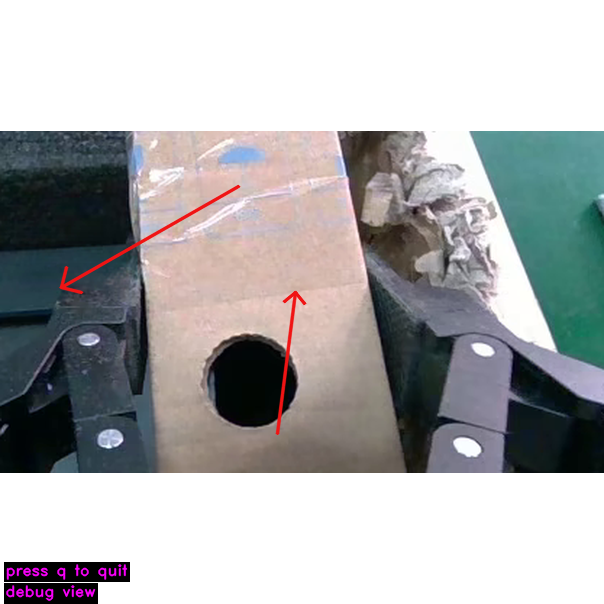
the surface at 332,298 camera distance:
14 cm.
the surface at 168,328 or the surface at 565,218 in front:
The surface at 168,328.
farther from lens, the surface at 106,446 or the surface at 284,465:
The surface at 284,465.
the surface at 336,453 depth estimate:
13 cm.
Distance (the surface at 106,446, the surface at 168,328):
4 cm.
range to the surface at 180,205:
14 cm.
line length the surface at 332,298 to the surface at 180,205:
4 cm.
